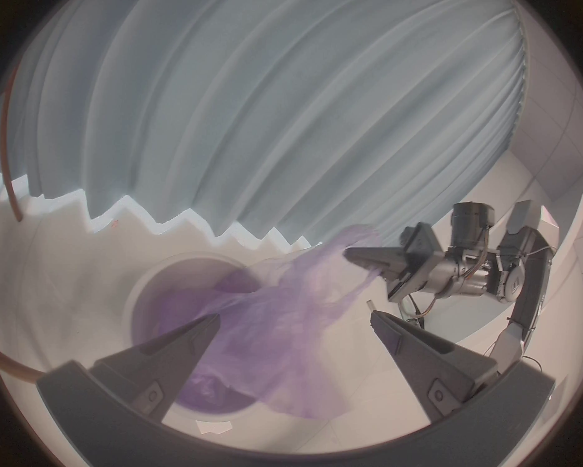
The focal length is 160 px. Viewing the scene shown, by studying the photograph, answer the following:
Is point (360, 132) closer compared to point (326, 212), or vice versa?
point (360, 132)

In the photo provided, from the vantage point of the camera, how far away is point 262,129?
35.5 centimetres

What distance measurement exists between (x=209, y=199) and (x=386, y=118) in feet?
2.210

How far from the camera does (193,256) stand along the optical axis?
216 mm

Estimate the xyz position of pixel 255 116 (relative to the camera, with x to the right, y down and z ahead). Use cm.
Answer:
(-8.7, -28.8, 33.9)

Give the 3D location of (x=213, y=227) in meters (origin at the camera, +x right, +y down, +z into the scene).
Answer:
(-0.267, -0.021, 0.519)

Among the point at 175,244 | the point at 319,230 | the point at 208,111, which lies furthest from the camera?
the point at 319,230

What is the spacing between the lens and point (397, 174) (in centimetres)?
65.4

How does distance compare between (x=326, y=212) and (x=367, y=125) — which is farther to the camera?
(x=326, y=212)

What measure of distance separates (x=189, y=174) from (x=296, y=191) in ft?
1.063

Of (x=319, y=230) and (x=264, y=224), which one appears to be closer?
(x=264, y=224)

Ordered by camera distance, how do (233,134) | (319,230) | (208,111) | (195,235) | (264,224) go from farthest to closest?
(319,230), (264,224), (195,235), (233,134), (208,111)

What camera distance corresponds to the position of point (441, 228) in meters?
1.643

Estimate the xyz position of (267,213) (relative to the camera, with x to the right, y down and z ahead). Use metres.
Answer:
(-0.088, -0.071, 0.581)

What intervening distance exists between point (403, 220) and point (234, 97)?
138.6cm

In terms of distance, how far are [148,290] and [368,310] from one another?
1171mm

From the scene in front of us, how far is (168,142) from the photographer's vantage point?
0.911ft

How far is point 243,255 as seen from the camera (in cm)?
59.5

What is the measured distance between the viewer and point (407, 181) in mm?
749

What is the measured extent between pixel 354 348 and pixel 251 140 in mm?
926

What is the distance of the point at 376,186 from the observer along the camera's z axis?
2.279 ft

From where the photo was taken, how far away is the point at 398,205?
927mm

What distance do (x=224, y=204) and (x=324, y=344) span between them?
2.105 ft
